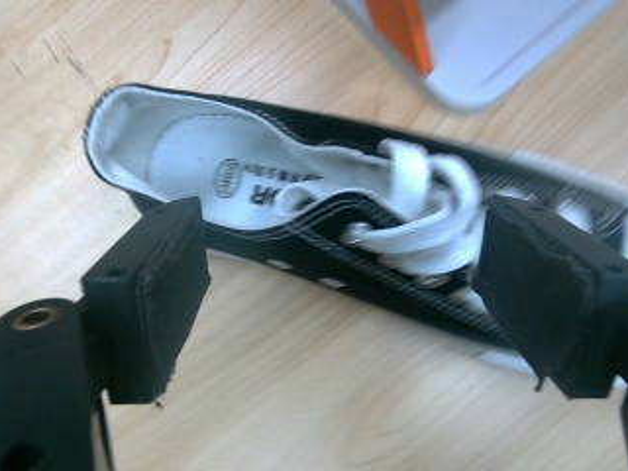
Input: Point (134,377) closer than point (617,18)?
Output: yes
Input: Point (26,242) closer than point (40,350)?
Output: no
Input: Quick sanity check: point (340,91) more than 4 inches out from the camera?
Output: yes
Input: Would you say point (397,340) lies more than 3.4 inches from where the camera is?
Output: yes
Input: Report the depth value at point (287,77).
Output: ~8.9 inches
Input: Measure point (340,91) to point (134,377), straight line.
Output: ~7.3 inches
